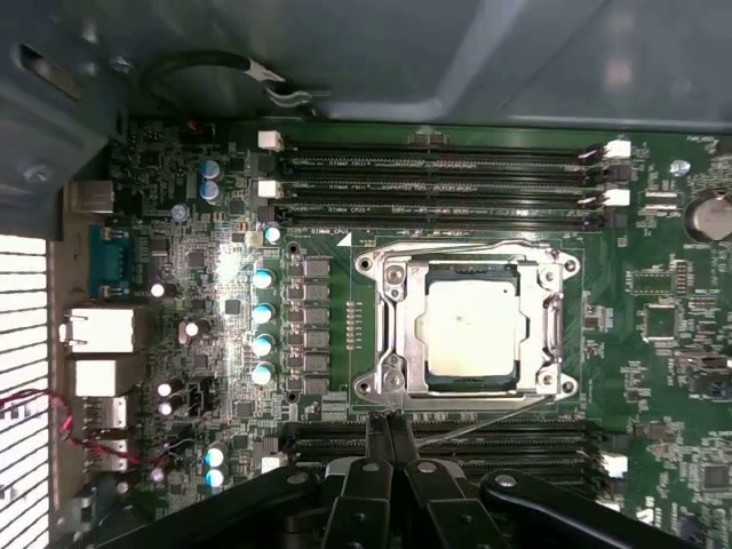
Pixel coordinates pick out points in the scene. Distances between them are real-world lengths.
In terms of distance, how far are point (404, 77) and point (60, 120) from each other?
0.116 m

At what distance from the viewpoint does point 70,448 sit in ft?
0.576

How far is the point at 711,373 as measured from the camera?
212 millimetres

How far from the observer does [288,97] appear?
18.1cm

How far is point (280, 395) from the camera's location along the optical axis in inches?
8.15

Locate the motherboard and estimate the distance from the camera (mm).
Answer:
[663,378], 215 mm

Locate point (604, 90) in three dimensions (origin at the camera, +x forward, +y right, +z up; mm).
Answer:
(171, 92, 73)

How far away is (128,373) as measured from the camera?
186 mm

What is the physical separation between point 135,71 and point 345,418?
16.1 centimetres

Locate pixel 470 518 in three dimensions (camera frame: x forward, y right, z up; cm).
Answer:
(8.6, 2.0, -4.5)

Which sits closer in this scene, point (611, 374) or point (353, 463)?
point (353, 463)

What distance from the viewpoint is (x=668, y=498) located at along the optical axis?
0.712 ft

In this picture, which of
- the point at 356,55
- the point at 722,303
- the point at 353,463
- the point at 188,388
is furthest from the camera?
the point at 722,303

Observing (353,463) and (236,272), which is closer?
(353,463)

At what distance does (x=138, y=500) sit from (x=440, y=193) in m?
0.197

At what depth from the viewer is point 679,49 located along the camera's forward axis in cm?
14.0

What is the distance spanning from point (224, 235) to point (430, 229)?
3.67 inches

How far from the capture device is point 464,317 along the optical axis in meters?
0.202
